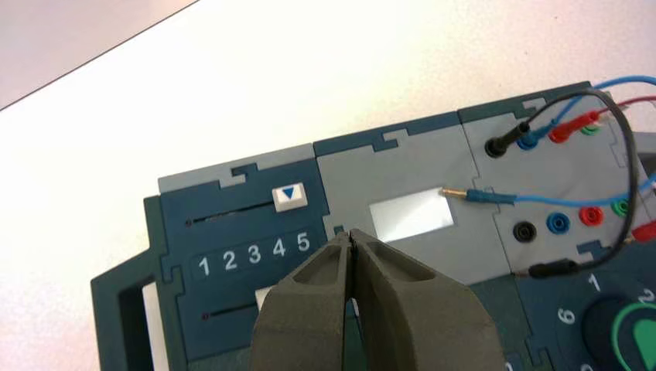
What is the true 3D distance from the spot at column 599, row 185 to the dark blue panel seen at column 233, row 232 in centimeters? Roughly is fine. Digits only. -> 23
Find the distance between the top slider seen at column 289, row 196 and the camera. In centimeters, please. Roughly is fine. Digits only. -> 19
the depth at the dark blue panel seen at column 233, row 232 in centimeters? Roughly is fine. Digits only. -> 20
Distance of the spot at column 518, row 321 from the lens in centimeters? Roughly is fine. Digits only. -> 20
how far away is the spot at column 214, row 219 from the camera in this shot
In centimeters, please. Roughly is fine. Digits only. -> 20
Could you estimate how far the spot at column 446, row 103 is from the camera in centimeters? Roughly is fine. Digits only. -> 32
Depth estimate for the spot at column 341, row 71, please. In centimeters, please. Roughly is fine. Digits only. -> 32
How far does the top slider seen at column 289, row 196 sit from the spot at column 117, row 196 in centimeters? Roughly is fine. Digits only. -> 19
